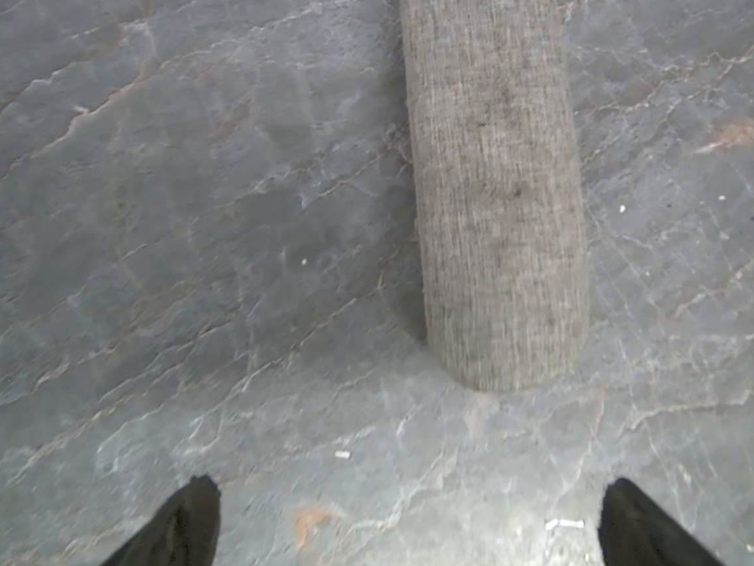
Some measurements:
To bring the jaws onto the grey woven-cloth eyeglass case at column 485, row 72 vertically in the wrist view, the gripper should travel 68 millimeters up.
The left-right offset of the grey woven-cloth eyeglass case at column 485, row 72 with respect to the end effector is 26 millimeters to the right.
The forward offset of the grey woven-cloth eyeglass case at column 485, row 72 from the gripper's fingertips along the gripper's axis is 104 millimeters.
